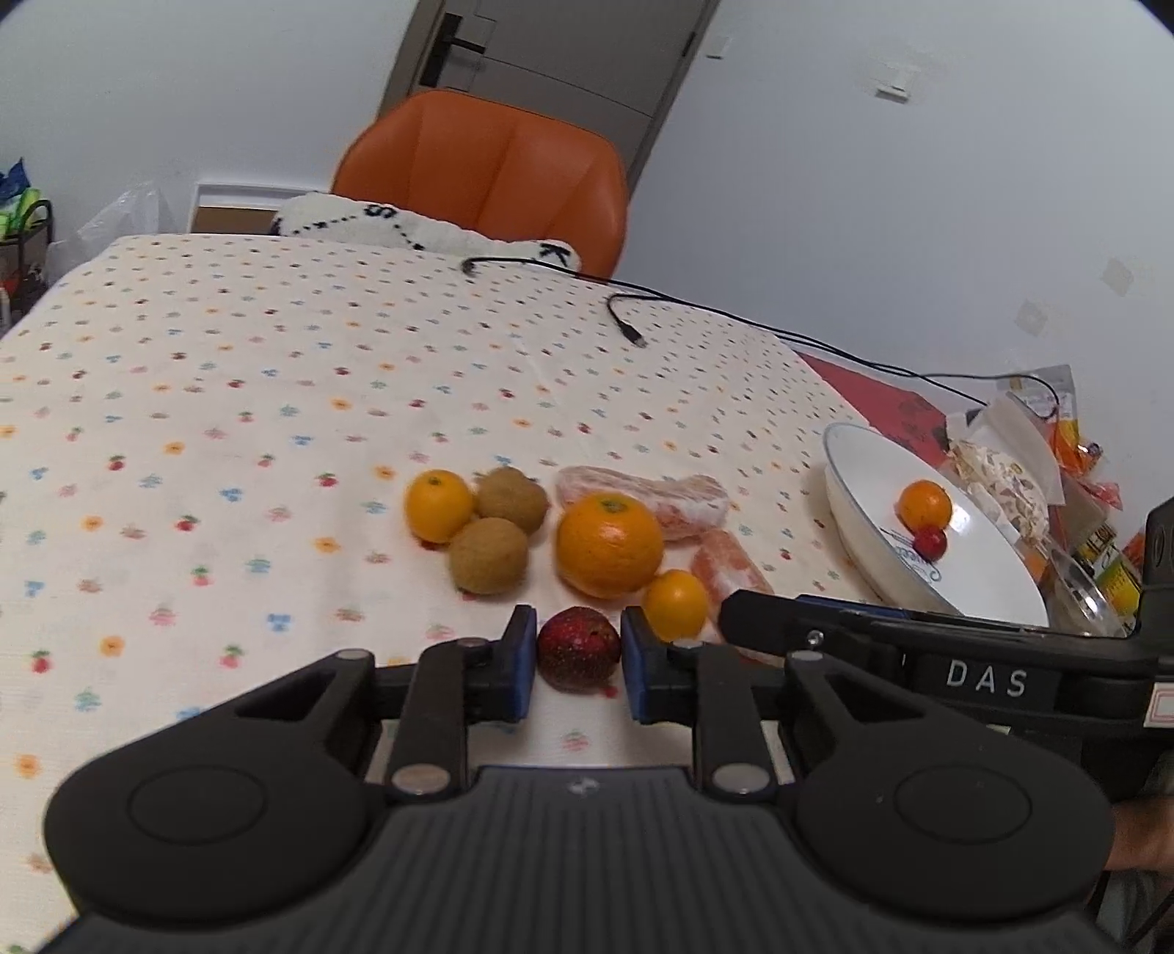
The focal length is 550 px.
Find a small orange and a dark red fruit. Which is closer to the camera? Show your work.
Small orange: at (676, 605), depth: about 18.0 cm
Dark red fruit: at (579, 649), depth: about 14.0 cm
Comparison: 14.0 < 18.0
Answer: dark red fruit
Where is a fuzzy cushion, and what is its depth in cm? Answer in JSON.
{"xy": [412, 227], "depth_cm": 69.9}
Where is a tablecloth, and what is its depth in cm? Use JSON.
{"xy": [219, 410], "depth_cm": 19.2}
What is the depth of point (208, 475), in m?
0.17
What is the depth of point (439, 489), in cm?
17.9
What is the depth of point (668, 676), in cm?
10.3
